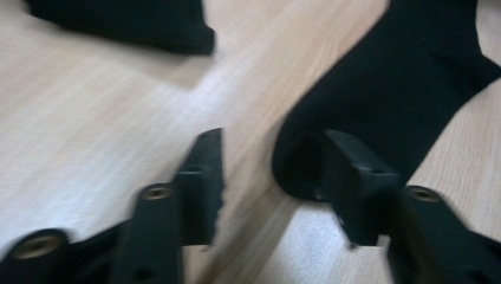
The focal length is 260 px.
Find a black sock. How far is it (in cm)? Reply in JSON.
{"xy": [389, 97], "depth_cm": 15.4}
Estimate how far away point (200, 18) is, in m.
0.14
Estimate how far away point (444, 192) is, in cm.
14.0
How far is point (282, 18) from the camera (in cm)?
17.3
